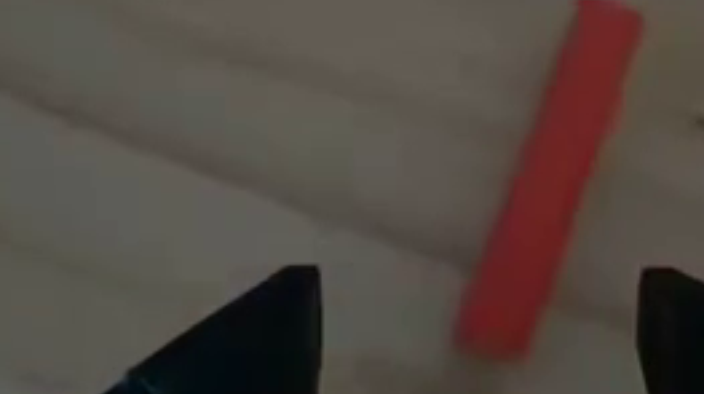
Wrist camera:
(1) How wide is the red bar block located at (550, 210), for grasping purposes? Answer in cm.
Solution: 1.5 centimetres
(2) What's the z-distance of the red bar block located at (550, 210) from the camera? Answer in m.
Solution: 0.170 metres
